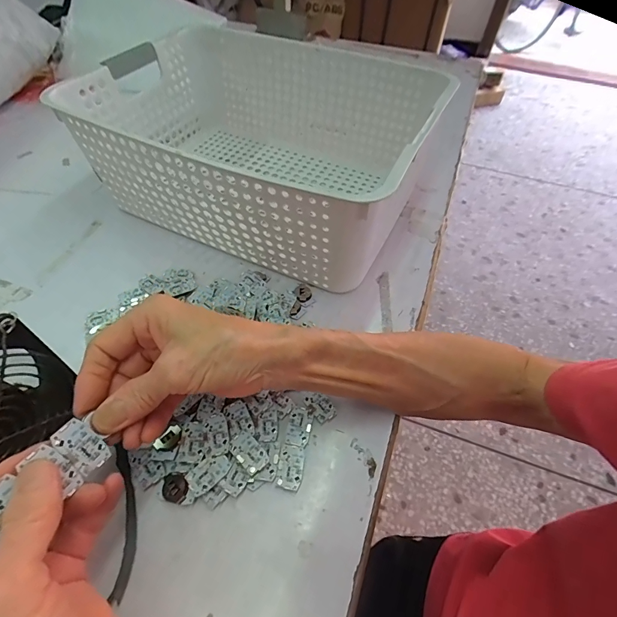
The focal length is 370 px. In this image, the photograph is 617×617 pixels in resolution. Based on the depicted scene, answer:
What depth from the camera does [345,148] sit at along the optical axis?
1.621 feet

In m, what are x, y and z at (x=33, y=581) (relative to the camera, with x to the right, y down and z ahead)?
(-0.111, 0.110, 0.147)

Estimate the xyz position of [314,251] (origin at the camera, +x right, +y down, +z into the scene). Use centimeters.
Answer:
(0.5, -5.0, 32.1)

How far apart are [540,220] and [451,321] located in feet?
2.744

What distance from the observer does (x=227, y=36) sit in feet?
1.564

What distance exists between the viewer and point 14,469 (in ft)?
0.589

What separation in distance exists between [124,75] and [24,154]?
224mm

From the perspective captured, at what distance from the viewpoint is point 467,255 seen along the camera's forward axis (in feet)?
5.116

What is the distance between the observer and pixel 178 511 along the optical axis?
0.244m

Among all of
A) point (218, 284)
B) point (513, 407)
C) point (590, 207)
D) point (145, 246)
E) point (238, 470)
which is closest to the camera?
point (238, 470)

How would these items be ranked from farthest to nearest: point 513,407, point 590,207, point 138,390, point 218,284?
point 590,207, point 218,284, point 513,407, point 138,390

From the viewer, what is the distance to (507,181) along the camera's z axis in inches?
78.90

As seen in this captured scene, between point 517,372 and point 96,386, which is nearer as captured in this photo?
point 96,386

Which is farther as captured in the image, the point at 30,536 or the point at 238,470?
the point at 238,470

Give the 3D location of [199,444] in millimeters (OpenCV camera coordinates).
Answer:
(-78, 98, 263)

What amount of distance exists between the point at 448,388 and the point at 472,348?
3.9cm

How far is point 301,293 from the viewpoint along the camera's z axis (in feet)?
1.174

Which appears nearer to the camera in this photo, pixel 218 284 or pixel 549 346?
pixel 218 284

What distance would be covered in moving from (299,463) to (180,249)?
265mm

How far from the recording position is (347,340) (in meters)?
0.250

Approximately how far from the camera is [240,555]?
0.232 meters

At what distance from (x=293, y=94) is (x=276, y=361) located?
408 millimetres

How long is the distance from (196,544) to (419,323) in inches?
9.88
